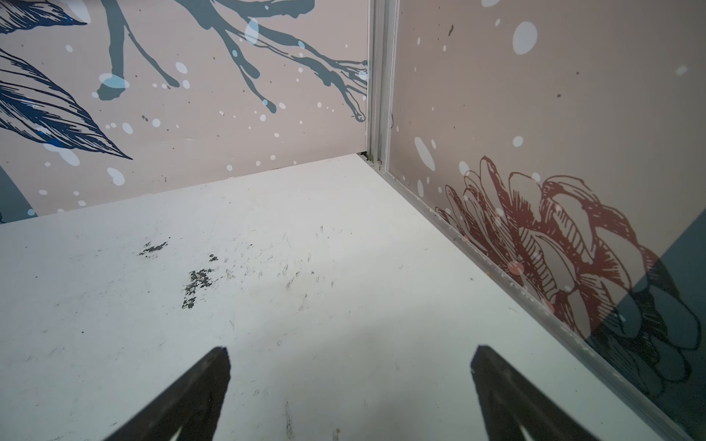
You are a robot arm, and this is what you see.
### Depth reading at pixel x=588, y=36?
~17.7 cm

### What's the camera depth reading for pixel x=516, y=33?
~22.3 cm

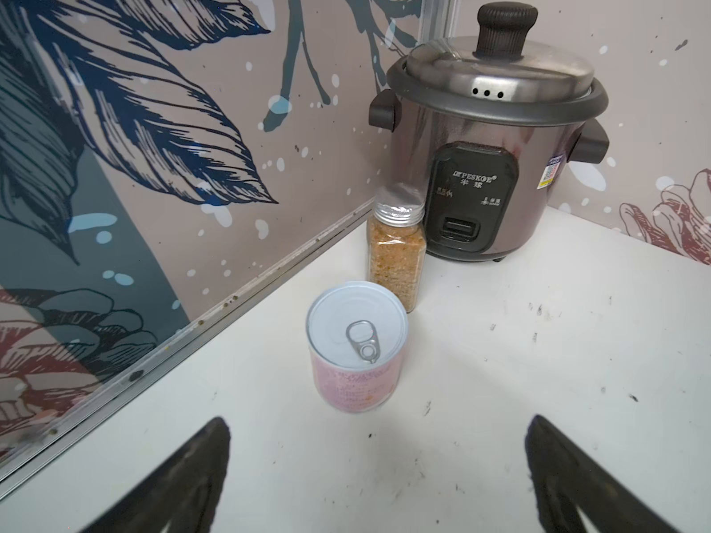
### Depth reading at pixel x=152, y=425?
~23.2 cm

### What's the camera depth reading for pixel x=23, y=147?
~20.1 cm

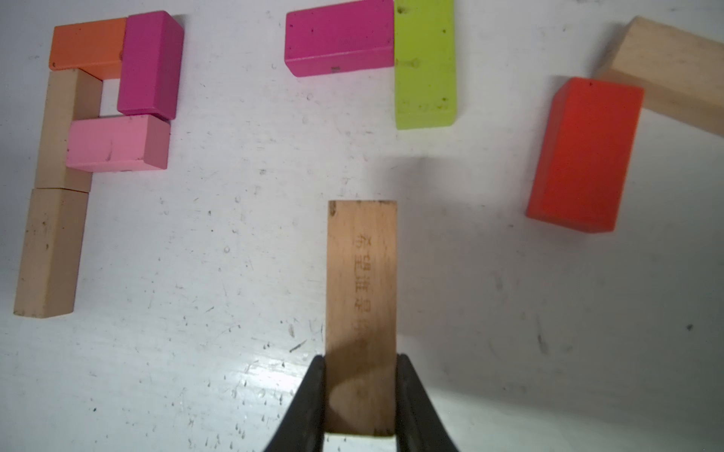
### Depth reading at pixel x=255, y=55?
~16.0 cm

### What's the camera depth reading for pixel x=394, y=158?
~13.9 cm

